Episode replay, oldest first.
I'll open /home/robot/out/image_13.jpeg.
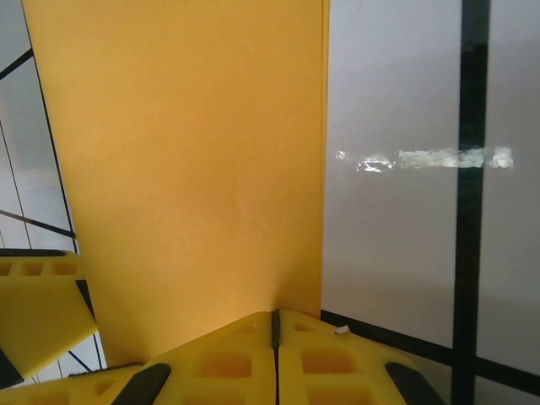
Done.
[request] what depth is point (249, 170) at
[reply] 9.0 centimeters
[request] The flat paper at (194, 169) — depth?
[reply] 10.5 centimeters
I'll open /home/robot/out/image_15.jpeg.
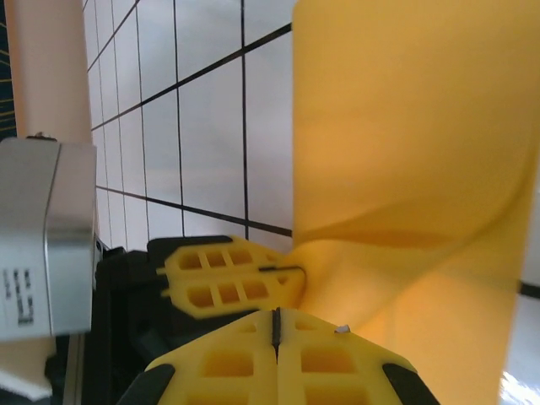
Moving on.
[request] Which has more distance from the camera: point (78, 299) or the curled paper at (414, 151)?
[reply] the curled paper at (414, 151)
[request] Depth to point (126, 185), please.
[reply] 42.6 centimeters
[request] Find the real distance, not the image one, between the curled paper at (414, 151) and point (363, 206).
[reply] 3.0 centimeters
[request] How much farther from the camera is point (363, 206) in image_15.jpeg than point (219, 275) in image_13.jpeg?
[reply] 2.6 centimeters
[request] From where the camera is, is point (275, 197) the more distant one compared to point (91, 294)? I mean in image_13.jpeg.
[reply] no
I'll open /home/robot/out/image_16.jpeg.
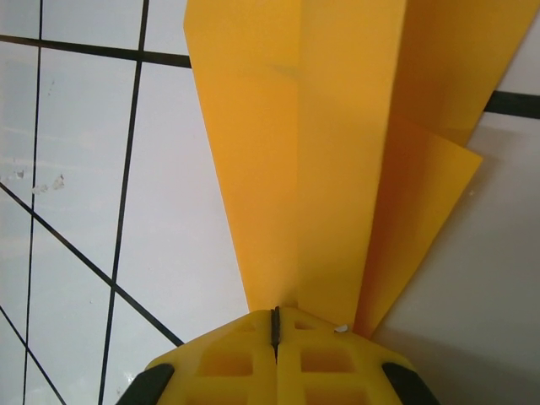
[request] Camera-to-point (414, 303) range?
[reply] 7.4 centimeters
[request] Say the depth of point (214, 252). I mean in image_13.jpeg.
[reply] 10.6 centimeters
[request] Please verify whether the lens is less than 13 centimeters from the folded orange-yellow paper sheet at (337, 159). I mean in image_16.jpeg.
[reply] yes
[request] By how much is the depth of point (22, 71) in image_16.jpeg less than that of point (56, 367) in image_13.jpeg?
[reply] 8.9 centimeters
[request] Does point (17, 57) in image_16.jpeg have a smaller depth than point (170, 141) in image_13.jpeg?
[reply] no
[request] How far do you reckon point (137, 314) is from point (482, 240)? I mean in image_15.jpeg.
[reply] 11.8 centimeters
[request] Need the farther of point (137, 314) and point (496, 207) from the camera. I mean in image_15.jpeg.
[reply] point (137, 314)
